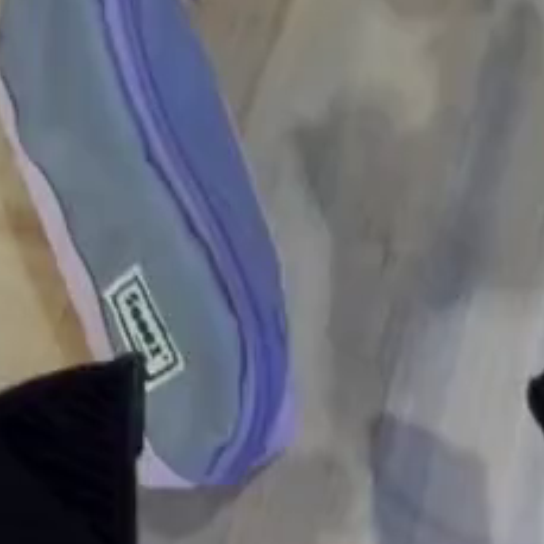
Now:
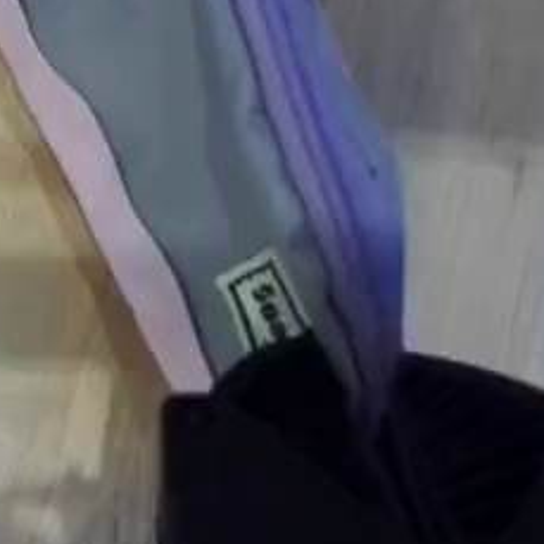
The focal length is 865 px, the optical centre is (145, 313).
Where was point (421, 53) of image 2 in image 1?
[315, 162]
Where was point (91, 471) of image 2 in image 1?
hidden
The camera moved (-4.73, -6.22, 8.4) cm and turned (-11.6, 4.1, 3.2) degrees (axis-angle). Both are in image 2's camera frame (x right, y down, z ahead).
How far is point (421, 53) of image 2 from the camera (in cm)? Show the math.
Same point in image 1: (315, 162)
Lens distortion: small
Without the rotation = (315, 162) rotated by (11.6, -4.1, -3.2) degrees = (245, -33)
Shift in x = 245 - 421 = -176 px
Pixels from centre = 245 - 145 = 100 px
Depth = (focal length * move right - pixels from centre * move ahead) / shift = (865 * (-4.73) - 100 * 8.4) / (-176) = (-4091.45 - 840) / (-176) = -4931.45 / (-176) = 28.0 cm
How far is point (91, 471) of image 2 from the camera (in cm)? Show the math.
Same point in image 1: hidden, so can't triangulate
Depth ≈ 25.9 cm
